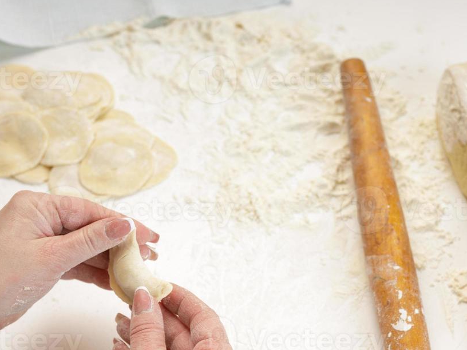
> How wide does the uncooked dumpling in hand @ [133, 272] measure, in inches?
1.3
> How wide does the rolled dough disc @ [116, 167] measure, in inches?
2.9
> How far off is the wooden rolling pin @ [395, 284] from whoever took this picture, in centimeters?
77.2
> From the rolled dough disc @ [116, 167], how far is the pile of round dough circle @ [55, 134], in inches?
3.1
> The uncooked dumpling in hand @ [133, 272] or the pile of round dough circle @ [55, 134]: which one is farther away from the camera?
pile of round dough circle
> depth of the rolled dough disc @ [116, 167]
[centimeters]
89.1
